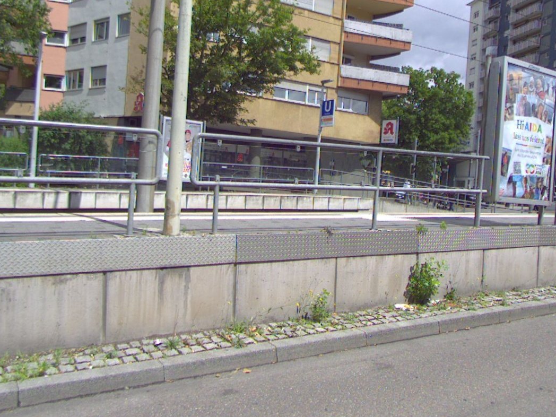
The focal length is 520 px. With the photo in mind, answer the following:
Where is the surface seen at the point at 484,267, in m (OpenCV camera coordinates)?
(2.69, 0.74, 6.93)

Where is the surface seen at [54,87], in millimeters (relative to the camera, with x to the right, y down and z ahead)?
(-14410, -7532, 33058)

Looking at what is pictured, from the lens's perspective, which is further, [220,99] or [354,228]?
[220,99]

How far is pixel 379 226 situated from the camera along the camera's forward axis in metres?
5.88

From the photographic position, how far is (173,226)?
500 cm

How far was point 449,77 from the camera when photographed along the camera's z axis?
43.3 meters

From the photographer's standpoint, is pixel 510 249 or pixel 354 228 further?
pixel 510 249

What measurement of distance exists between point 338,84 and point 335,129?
275 cm

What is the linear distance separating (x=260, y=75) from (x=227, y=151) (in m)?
9.68

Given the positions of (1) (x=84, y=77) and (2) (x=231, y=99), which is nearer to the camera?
(2) (x=231, y=99)

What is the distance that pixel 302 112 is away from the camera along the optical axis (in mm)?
31866

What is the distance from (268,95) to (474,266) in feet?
82.1

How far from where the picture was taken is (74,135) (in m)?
22.9

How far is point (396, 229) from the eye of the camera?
5980 millimetres

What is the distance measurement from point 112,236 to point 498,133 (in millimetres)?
5273

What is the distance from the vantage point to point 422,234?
6202mm

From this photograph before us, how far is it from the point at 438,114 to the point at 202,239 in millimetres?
39818

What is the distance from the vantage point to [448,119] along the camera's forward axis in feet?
135

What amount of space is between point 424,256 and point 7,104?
3411 cm

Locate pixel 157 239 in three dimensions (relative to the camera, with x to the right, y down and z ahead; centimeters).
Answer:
(-103, 25, 445)

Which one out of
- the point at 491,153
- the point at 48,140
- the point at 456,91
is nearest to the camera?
the point at 491,153

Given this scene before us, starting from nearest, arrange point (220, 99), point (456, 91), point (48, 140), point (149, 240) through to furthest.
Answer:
point (149, 240) < point (48, 140) < point (220, 99) < point (456, 91)

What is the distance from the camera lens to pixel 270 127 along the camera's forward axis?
32134 millimetres
